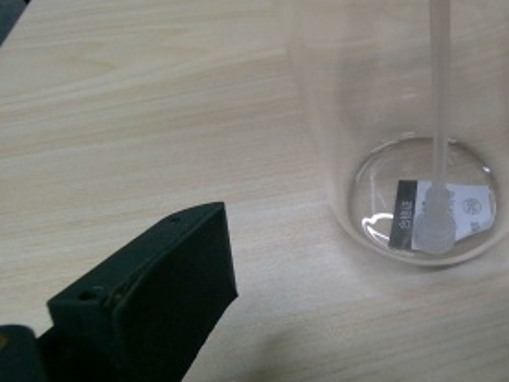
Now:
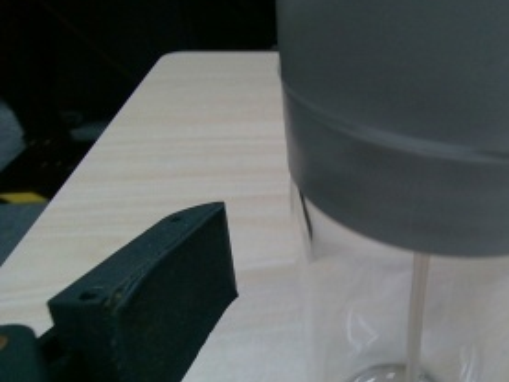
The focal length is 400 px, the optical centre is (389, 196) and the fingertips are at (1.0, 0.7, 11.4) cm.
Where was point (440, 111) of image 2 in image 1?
out of view
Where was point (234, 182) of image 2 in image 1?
out of view
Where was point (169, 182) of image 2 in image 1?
out of view
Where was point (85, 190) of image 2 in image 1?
[57, 0]
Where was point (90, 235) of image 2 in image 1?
[70, 43]
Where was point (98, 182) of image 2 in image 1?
out of view
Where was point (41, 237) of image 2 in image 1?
[17, 49]
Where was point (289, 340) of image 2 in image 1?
[296, 122]
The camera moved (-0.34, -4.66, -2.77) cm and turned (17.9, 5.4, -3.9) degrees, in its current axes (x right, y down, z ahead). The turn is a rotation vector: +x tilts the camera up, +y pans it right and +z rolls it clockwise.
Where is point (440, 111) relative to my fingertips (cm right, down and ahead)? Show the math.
Same point in image 1: out of view, so can't triangulate
Depth ≈ 8.5 cm
Right of the camera = (x - centre x) * depth / focal length = (440 - 389) * 8.5 / 400 = 1.1 cm
Down from the camera = (y - centre y) * depth / focal length = (111 - 196) * 8.5 / 400 = -1.8 cm
Offset = (right, down, depth) - fingertips = (1.1, -1.8, 8.5) - (1.0, 0.7, 11.4) = (0.1, -2.5, -2.9) cm
If I closed now, would that point be between the fingertips? no
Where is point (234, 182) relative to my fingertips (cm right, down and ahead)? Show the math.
Same point in image 1: out of view, so can't triangulate
Depth ≈ 26.7 cm
Right of the camera = (x - centre x) * depth / focal length = (234 - 389) * 26.7 / 400 = -10.3 cm
Down from the camera = (y - centre y) * depth / focal length = (182 - 196) * 26.7 / 400 = -0.9 cm
Offset = (right, down, depth) - fingertips = (-10.3, -0.9, 26.7) - (1.0, 0.7, 11.4) = (-11.3, -1.6, 15.3) cm
If I closed now, would that point be between the fingertips? no
